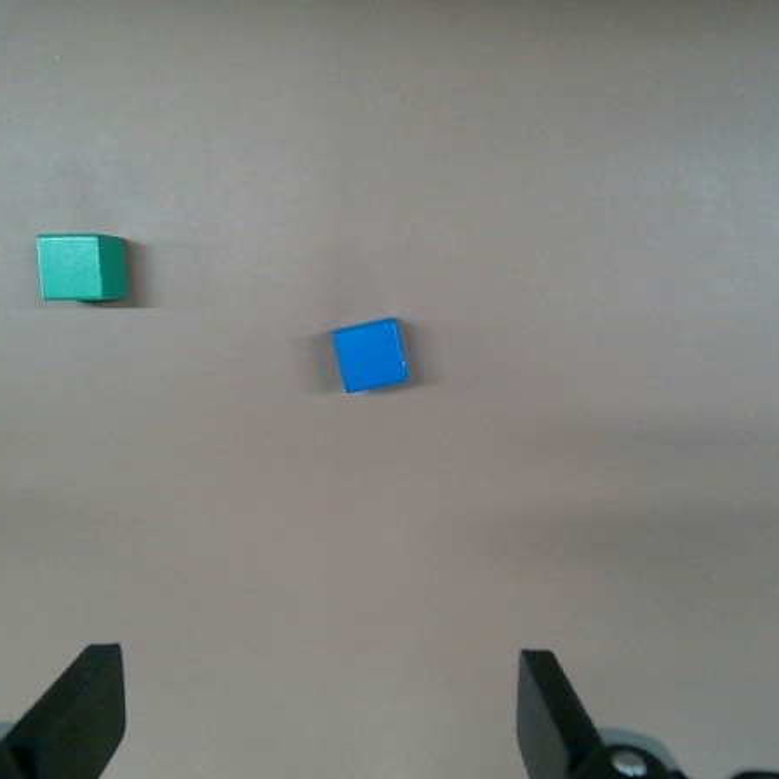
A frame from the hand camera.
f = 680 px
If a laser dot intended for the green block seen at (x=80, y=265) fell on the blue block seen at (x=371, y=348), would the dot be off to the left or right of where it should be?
right
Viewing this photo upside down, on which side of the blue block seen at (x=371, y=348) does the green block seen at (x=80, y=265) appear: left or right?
right
